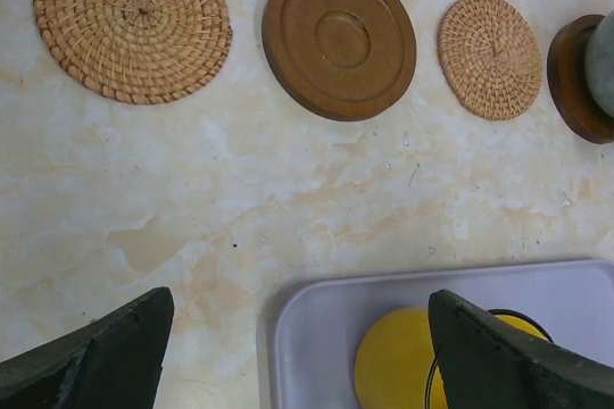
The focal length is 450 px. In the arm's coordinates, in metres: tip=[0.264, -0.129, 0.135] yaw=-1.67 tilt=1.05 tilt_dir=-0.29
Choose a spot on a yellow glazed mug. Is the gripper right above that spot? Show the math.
Yellow glazed mug: pixel (399, 387)
Going straight down, the gripper lands at: (236, 305)
Error right in the image ≈ 0.076 m
Error up in the image ≈ -0.042 m
Image right, in the arm's axes = (cos(yaw), sin(yaw)) = (cos(-1.67), sin(-1.67)) = (-0.099, -0.995)
Image up, in the arm's axes = (-sin(yaw), cos(yaw)) = (0.995, -0.099)
Move = error right × image right + error up × image up = 0.076 × (-0.099, -0.995) + (-0.042) × (0.995, -0.099) = (-0.049, -0.071) m
New position = tip + move = (0.264, -0.129) + (-0.049, -0.071) = (0.215, -0.200) m
Distance to move = √((-0.049)² + (-0.071)²) = 0.086 m
Lined up (within 0.02 m)? 0.086 ≥ 0.02, so no
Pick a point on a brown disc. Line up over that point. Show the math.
Brown disc: pixel (339, 39)
Going straight down, the gripper lands at: (236, 305)
Error right in the image ≈ 0.062 m
Error up in the image ≈ 0.177 m
Image right, in the arm's axes = (cos(yaw), sin(yaw)) = (cos(-1.67), sin(-1.67)) = (-0.099, -0.995)
Image up, in the arm's axes = (-sin(yaw), cos(yaw)) = (0.995, -0.099)
Move = error right × image right + error up × image up = 0.062 × (-0.099, -0.995) + 0.177 × (0.995, -0.099) = (0.170, -0.079) m
New position = tip + move = (0.264, -0.129) + (0.170, -0.079) = (0.434, -0.208) m
Distance to move = √(0.170² + (-0.079)²) = 0.187 m
Lined up to begin with (within 0.02 m)? 0.187 ≥ 0.02, so no
